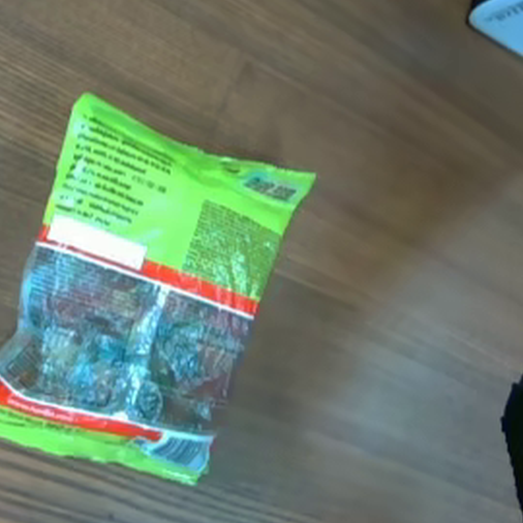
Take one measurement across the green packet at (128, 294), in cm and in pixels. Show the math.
Real size ≈ 15.8 cm
Edge pixels: (69, 454), (184, 146)
Apparent size = √((184 - 69)² + (454 - 146)²) = 329 px
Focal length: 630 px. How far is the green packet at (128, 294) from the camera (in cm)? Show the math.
Distance from the camera = focal length · real size / apparent size = 630 · 15.8 / 329 = 30.3 cm
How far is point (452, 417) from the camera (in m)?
0.424
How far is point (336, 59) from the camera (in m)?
0.384
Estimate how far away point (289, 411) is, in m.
0.369
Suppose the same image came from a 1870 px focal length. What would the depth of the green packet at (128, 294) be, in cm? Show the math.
Distance from the camera = focal length · real size / apparent size = 1870 · 15.8 / 329 = 89.8 cm
